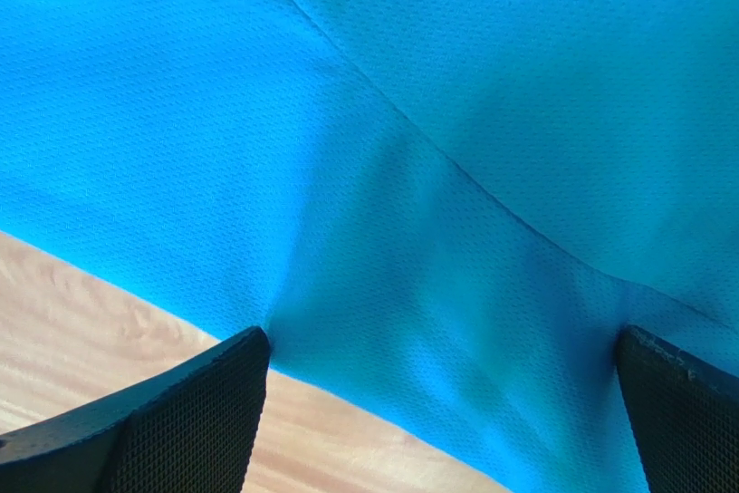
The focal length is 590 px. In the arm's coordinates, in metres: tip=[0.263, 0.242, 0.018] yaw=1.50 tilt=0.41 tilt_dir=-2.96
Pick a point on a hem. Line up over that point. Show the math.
Hem: at (448, 335)
Spot straight below the gripper: (445, 333)
Gap right in the picture ≈ 0.001 m
Gap up in the picture ≈ 0.001 m
Picture right, in the arm's axes = (cos(yaw), sin(yaw)) = (cos(1.50), sin(1.50)) = (0.071, 0.997)
Picture up, in the arm's axes = (-sin(yaw), cos(yaw)) = (-0.997, 0.071)
Move = gap right * picture right + gap up * picture up = 0.001 * (0.071, 0.997) + 0.001 * (-0.997, 0.071) = (-0.001, 0.001) m
New position = tip + move = (0.263, 0.242) + (-0.001, 0.001) = (0.262, 0.243) m
Distance to move = sqrt((-0.001)^2 + 0.001^2) = 0.001 m
Already lined up (within 0.02 m)? 0.001 < 0.02, so yes
